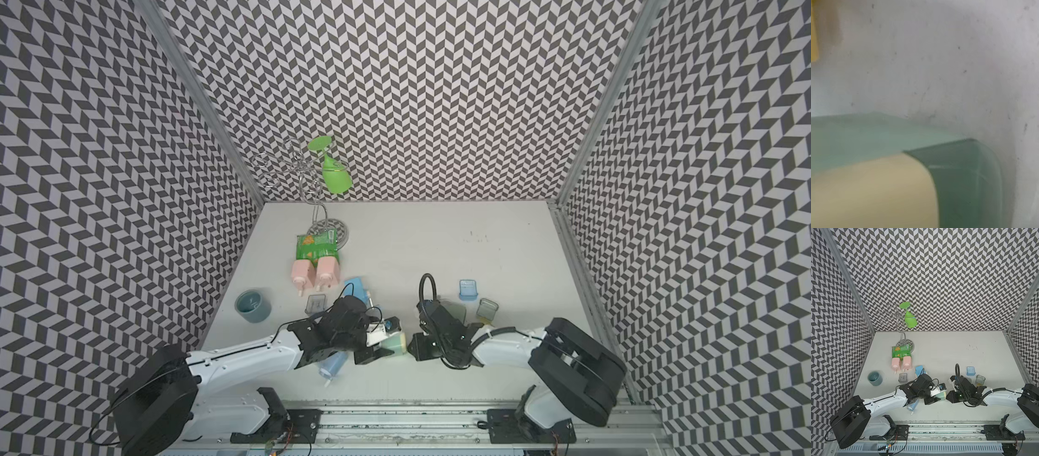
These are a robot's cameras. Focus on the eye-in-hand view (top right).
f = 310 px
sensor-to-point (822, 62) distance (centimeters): 17.7
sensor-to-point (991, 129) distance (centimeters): 10.2
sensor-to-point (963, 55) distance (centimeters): 10.9
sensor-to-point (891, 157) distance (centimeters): 8.2
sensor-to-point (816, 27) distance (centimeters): 17.9
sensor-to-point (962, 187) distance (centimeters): 8.8
